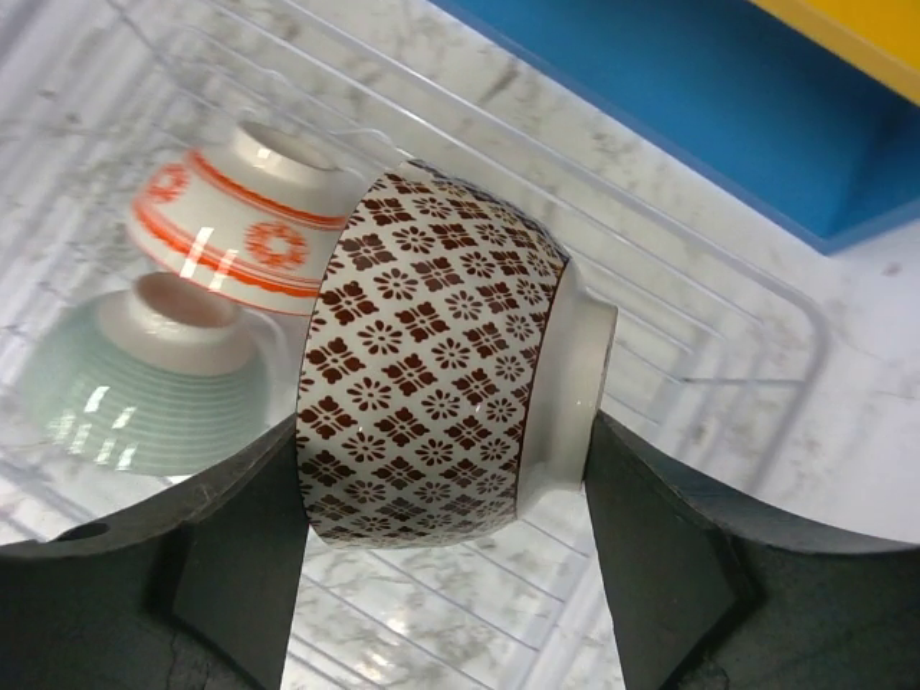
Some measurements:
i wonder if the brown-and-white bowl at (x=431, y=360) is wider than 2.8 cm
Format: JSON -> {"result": true}
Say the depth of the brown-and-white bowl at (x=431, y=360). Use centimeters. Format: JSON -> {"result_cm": 12.0}
